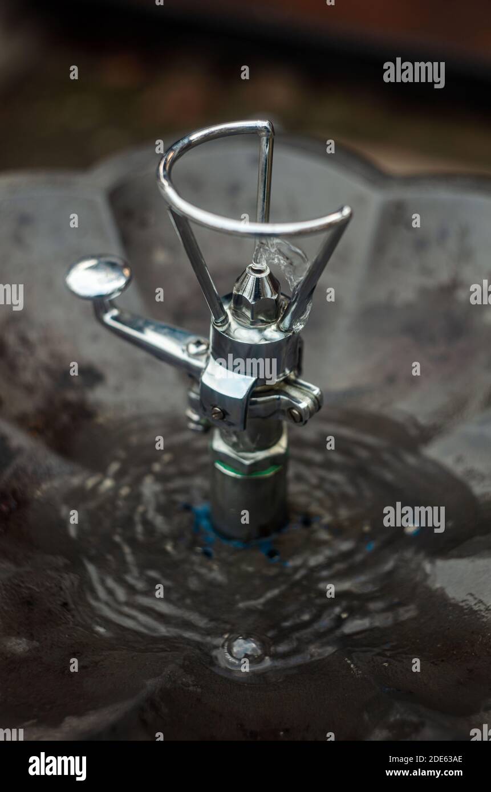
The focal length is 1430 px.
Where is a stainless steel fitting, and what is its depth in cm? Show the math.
Position in the image: (234, 348)
Opposite edges: (202, 130), (259, 535)
Size in pixels = √((259 - 202)² + (535 - 130)²) = 409 px
Real size ≈ 14.4 cm
Depth = focal length × real size / size in pixels = 1430 × 14.4 / 409 = 50.3 cm
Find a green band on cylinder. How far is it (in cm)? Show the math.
Position in the image: (247, 474)
Opposite edges: (215, 466), (280, 469)
Size in pixels = √((280 - 215)² + (469 - 466)²) = 65 px
Real size ≈ 2.4 cm
Depth = focal length × real size / size in pixels = 1430 × 2.4 / 65 = 52.8 cm
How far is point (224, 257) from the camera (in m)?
0.615
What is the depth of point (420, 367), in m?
0.592
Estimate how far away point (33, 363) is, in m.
0.581
